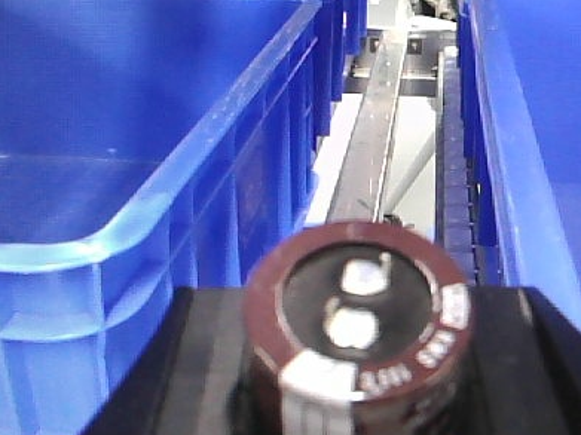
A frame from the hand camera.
Which sits closer to the camera, the spot at <568, 351> or the point at <376, 119>, in this frame? Return JSON.
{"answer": "spot at <568, 351>"}
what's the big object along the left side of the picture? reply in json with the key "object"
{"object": "blue plastic bin"}
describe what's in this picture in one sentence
a dark brown cylindrical part that looks like a capacitor is held up close to the camera, with blue plastic bins on both sides and a metal rail running back between them.
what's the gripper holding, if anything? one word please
capacitor
